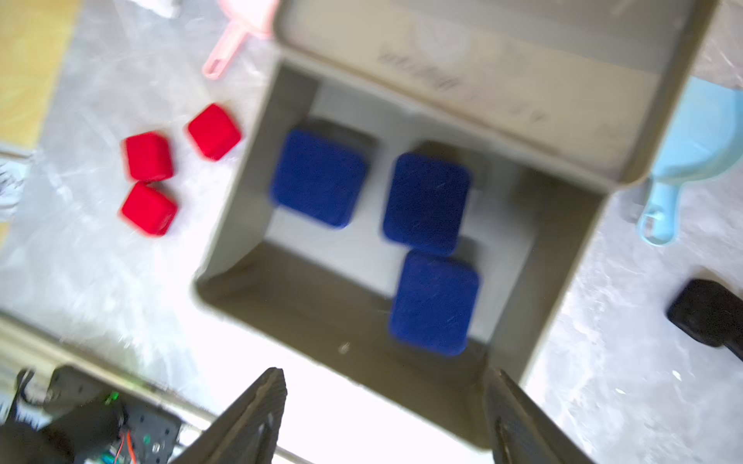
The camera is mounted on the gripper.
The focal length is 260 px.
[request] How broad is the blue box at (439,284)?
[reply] About 5.1 centimetres
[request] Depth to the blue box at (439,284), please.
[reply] About 17.4 centimetres
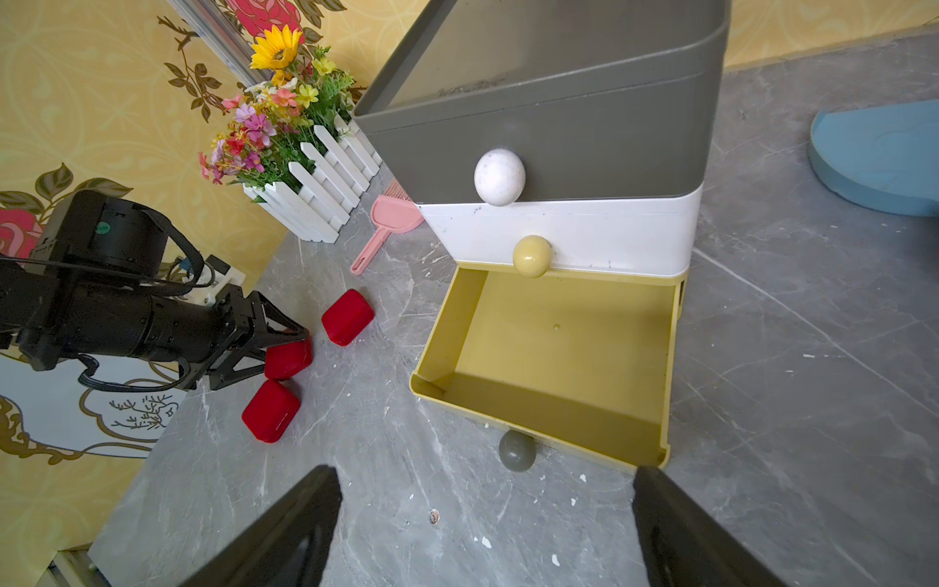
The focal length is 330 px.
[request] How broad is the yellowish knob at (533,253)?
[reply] About 2.7 centimetres
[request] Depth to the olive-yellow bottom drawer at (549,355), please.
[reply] About 30.8 centimetres
